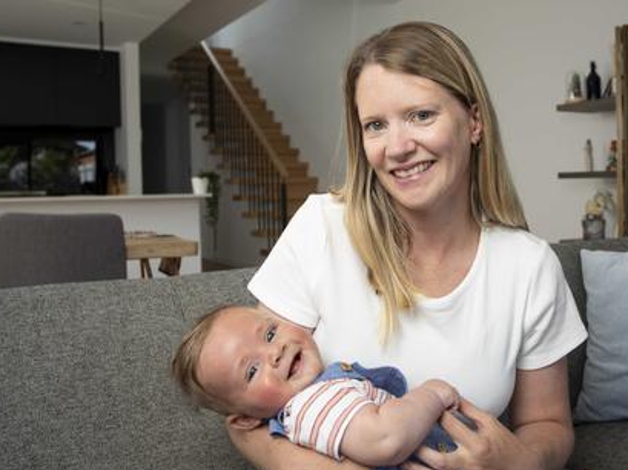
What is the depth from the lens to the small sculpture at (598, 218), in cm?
534.8
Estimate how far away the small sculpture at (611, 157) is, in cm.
531.6
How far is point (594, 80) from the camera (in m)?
5.293
